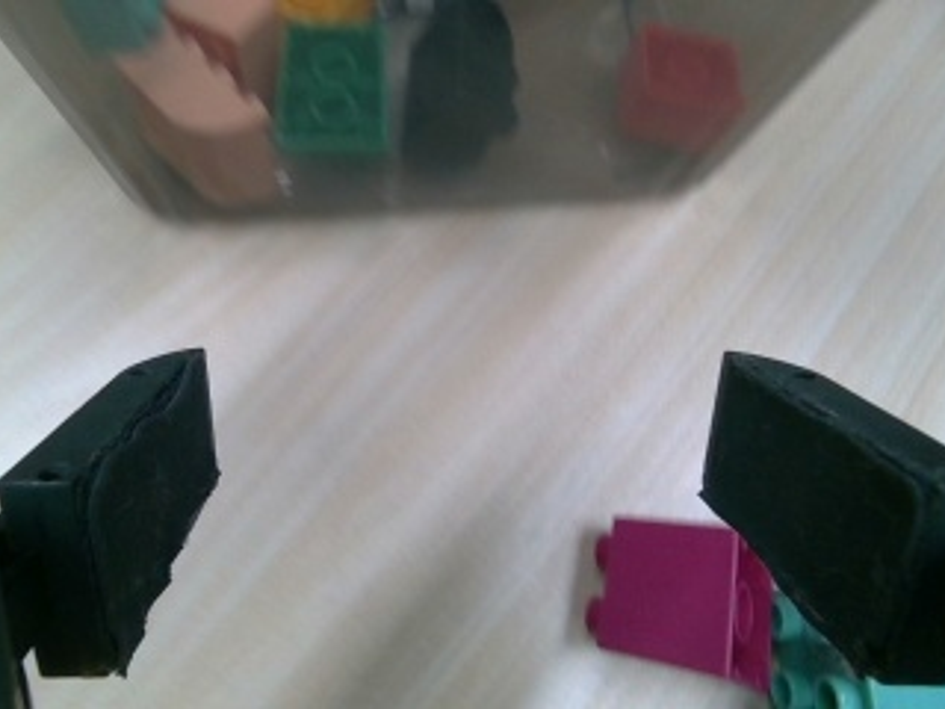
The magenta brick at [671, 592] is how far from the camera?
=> approximately 145 millimeters
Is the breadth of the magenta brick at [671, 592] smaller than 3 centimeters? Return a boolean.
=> false
